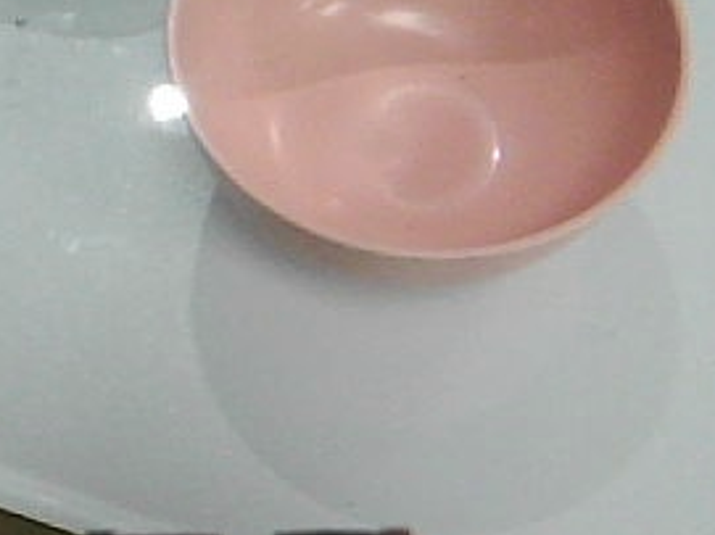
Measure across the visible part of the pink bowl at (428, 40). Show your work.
Physical size ≈ 13.5 cm
Opposite edges: (170, 48), (682, 48)
Size in pixels = 682 − 170 = 512 px
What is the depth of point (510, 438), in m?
0.350
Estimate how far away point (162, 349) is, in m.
0.363
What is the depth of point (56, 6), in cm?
41.6
